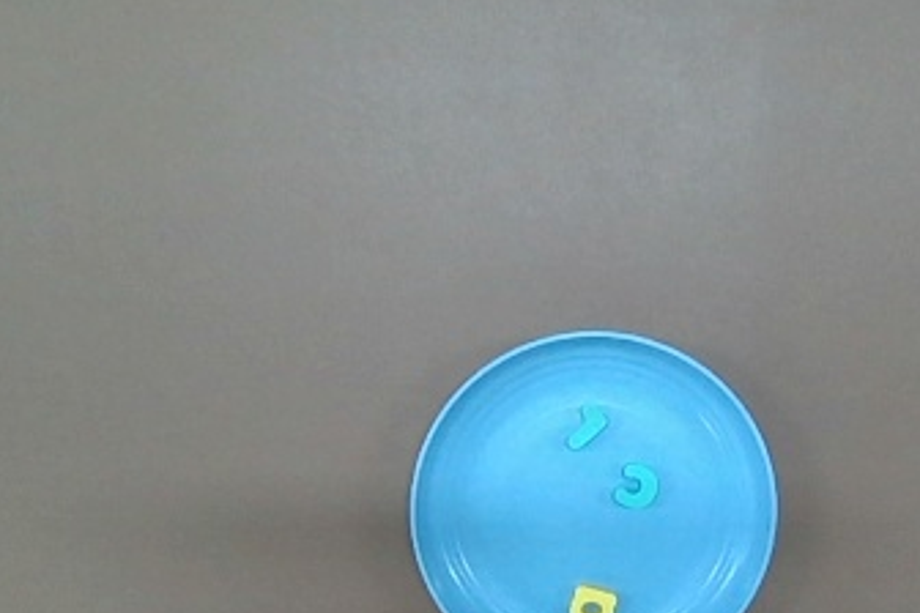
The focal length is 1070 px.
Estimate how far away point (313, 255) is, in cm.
57.1
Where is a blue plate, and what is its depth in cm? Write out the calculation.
Location: (595, 502)
Edges: (412, 510), (776, 510)
Size in pixels = 776 - 412 = 364 px
Physical size ~ 19.7 cm
Distance = focal length * physical size / size in pixels = 1070 * 19.7 / 364 = 57.9 cm
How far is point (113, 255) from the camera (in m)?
0.57
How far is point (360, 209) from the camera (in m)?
0.57
